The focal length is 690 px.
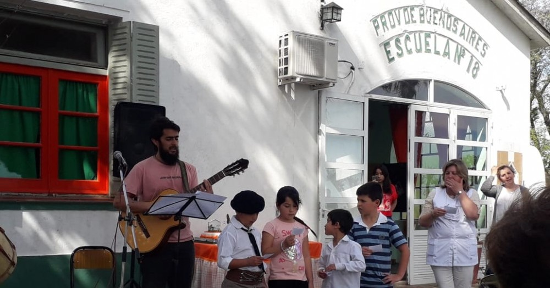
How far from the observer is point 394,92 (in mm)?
9852

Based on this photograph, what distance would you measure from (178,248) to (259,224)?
8.87ft

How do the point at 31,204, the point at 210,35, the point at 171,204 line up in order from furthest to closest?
the point at 210,35, the point at 31,204, the point at 171,204

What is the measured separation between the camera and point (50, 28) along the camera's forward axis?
22.5 ft

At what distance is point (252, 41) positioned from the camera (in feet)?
26.9

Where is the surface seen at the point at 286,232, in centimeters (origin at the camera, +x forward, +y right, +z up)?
(583, 9, -74)

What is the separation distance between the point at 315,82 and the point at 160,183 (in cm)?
331

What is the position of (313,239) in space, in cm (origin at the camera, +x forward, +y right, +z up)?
(875, 48, -121)

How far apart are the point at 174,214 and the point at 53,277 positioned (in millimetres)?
1984

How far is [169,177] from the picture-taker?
577 centimetres

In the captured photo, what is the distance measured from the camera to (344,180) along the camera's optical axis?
9.12m

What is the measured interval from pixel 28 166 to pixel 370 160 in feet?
22.0

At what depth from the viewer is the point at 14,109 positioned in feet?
21.7

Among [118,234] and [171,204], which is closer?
[171,204]

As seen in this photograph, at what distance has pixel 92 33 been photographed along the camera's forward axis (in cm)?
715

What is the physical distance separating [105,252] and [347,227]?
2371 millimetres

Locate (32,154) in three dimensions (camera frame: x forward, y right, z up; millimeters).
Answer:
(6715, -2345, -98)

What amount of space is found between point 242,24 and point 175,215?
343 centimetres

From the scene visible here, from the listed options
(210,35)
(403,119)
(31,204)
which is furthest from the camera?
(403,119)

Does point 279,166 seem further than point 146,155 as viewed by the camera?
Yes

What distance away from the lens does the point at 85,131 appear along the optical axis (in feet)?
23.0

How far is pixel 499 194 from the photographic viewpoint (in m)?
8.64

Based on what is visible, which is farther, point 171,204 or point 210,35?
point 210,35
